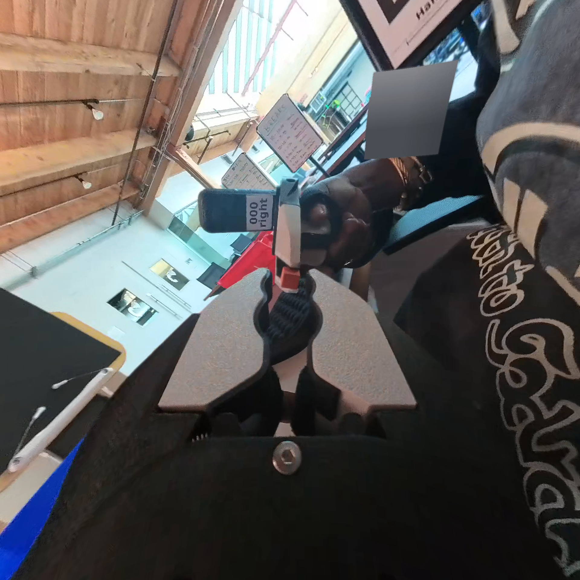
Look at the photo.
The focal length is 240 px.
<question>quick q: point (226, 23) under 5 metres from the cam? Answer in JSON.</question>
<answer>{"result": true}</answer>
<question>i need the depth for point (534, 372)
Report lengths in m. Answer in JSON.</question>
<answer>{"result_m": 0.10}</answer>
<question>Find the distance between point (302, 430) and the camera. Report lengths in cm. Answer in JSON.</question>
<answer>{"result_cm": 17}</answer>
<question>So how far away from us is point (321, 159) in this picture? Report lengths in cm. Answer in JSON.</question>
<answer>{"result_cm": 292}</answer>
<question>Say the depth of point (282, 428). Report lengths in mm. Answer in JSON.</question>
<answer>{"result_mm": 191}</answer>
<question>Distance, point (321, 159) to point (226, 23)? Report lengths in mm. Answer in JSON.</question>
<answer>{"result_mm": 2343}</answer>
